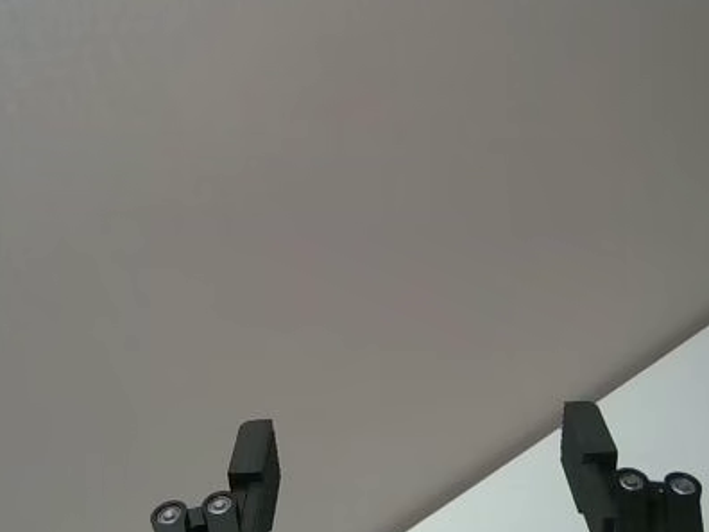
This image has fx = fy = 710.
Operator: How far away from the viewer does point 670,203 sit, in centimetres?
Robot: It's 45.7 centimetres away.
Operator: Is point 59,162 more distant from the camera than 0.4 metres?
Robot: No
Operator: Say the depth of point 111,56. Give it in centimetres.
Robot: Point 111,56 sits about 28.5 centimetres away.
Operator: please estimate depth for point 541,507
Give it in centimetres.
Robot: Somewhere near 38.2 centimetres.
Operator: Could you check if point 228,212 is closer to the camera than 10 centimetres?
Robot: No
